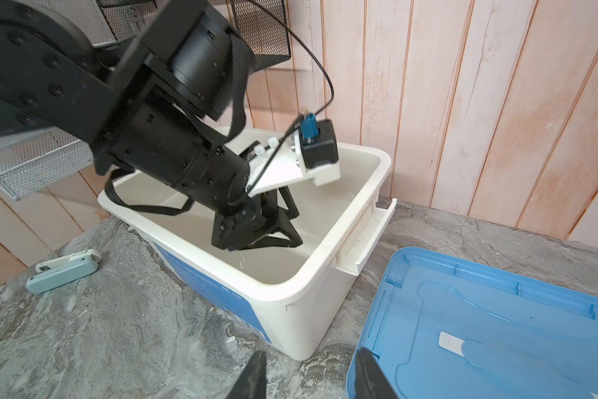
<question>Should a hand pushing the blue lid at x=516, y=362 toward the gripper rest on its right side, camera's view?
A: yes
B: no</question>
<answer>A</answer>
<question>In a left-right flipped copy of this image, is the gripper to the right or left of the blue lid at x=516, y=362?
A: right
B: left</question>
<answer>A</answer>
